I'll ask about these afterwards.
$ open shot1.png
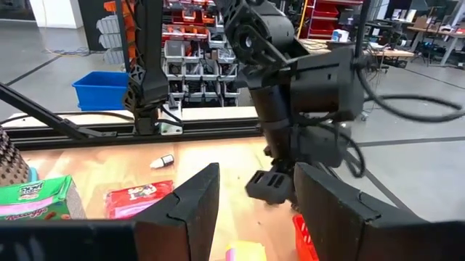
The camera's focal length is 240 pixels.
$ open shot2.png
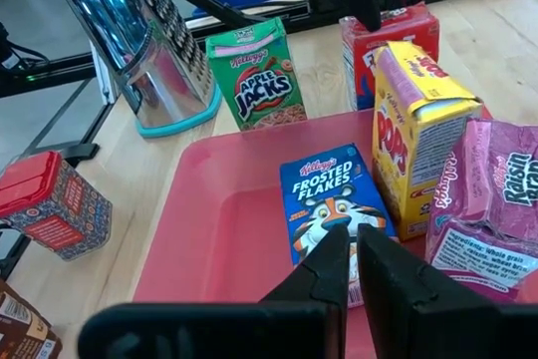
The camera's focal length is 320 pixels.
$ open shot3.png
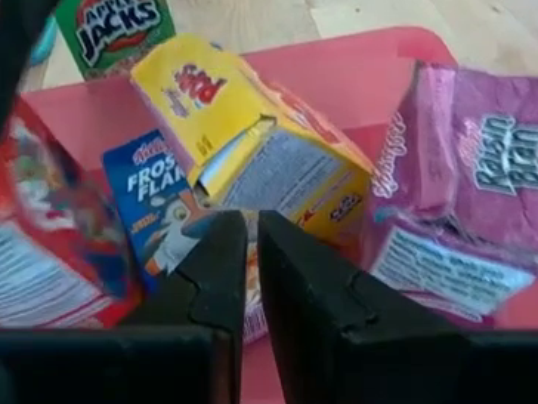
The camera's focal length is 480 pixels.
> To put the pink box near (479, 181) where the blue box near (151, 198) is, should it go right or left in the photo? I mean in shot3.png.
left
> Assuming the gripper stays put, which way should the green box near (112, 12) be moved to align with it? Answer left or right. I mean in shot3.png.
right
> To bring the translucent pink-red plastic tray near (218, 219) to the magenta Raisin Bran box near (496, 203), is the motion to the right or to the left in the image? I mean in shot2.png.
right
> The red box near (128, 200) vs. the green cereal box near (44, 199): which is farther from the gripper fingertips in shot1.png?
green cereal box
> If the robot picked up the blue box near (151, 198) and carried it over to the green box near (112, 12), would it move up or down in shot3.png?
up
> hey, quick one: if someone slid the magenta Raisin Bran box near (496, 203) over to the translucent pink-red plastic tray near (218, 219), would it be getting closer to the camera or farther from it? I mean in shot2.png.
farther
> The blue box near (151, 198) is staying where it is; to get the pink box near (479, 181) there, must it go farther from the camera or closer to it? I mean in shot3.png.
farther
